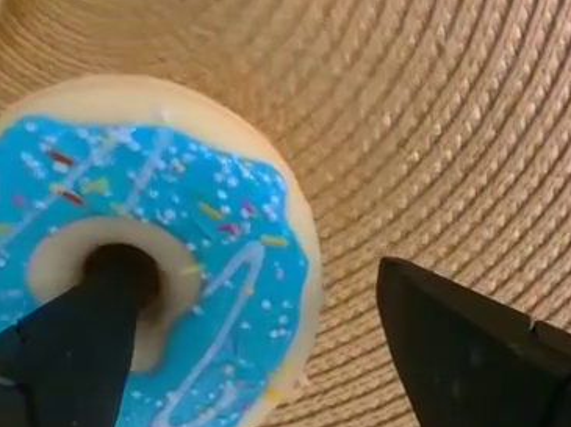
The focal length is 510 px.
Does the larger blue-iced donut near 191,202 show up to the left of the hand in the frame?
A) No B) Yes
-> B
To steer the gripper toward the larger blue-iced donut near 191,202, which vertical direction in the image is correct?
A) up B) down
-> A
